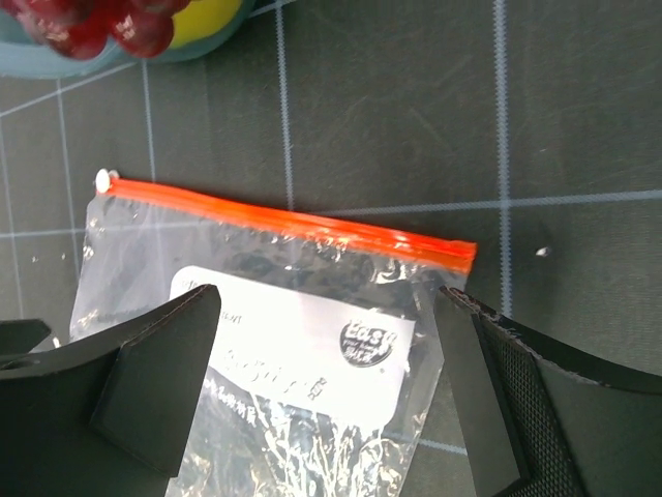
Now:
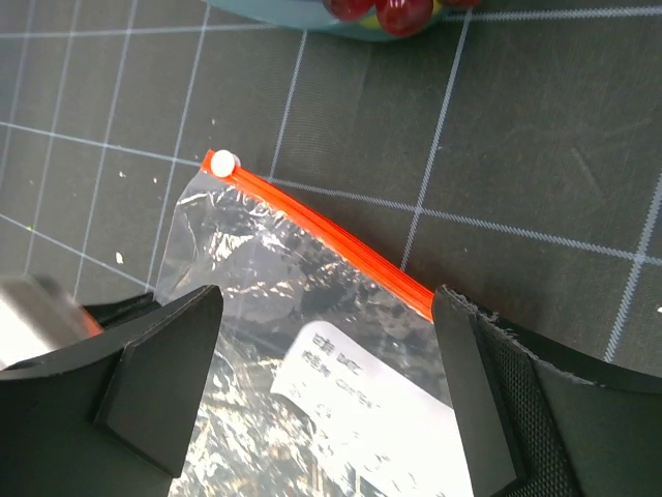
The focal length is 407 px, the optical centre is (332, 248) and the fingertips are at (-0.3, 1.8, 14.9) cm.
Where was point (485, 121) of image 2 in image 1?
[324, 105]
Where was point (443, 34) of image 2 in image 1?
[261, 29]
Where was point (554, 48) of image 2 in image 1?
[364, 10]
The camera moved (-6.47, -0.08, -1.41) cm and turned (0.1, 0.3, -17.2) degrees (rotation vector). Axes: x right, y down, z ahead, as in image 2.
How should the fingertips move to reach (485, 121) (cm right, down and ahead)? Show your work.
In image 1: (324, 105)
Lens distortion: small
With the camera's turn undone = (324, 105) rotated by (-0.1, -0.3, 17.2) degrees = (364, 110)
Parallax in x = 364 - 485 = -121 px
Pixels from centre = 364 - 332 = 32 px
Depth = (focal length × move right - pixels from centre × move ahead) / parallax = (407 × (-6.47) - 32 × (-1.41)) / (-121) = (-2633.29 - (-45.12)) / (-121) = -2588.17 / (-121) = 21.4 cm
Right of the camera = (x - centre x) × depth / focal length = (485 - 332) × 21.4 / 407 = 8.0 cm
Down from the camera = (y - centre y) × depth / focal length = (121 - 248) × 21.4 / 407 = -6.7 cm
Offset = (right, down, depth) - fingertips = (8.0, -6.7, 21.4) - (-0.3, 1.8, 14.9) = (8.3, -8.5, 6.5) cm
Between the fingers? no
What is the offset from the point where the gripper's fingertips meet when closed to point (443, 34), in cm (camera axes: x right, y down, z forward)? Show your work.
In image 1: (261, 29)
Lens distortion: small
With the camera's turn undone = (261, 29) rotated by (-0.1, -0.3, 17.2) degrees = (327, 18)
Parallax in x = 327 - 443 = -116 px
Pixels from centre = 327 - 332 = -5 px
Depth = (focal length × move right - pixels from centre × move ahead) / parallax = (407 × (-6.47) - (-5) × (-1.41)) / (-116) = (-2633.29 - 7.05) / (-116) = -2640.34 / (-116) = 22.8 cm
Right of the camera = (x - centre x) × depth / focal length = (443 - 332) × 22.8 / 407 = 6.2 cm
Down from the camera = (y - centre y) × depth / focal length = (34 - 248) × 22.8 / 407 = -12.0 cm
Offset = (right, down, depth) - fingertips = (6.2, -12.0, 22.8) - (-0.3, 1.8, 14.9) = (6.5, -13.8, 7.9) cm
Between the fingers? no
